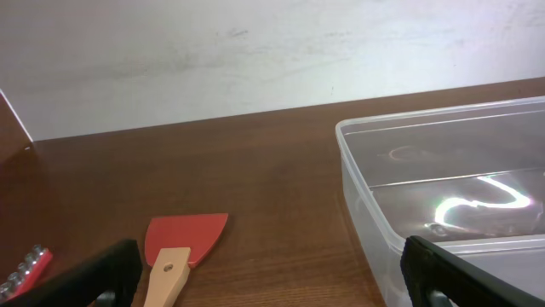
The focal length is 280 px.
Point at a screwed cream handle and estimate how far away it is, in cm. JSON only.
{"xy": [171, 269], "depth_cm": 27.3}
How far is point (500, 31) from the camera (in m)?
0.554
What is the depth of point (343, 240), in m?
0.301
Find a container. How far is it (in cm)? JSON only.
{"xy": [444, 165], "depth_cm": 35.1}
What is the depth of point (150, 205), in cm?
38.7
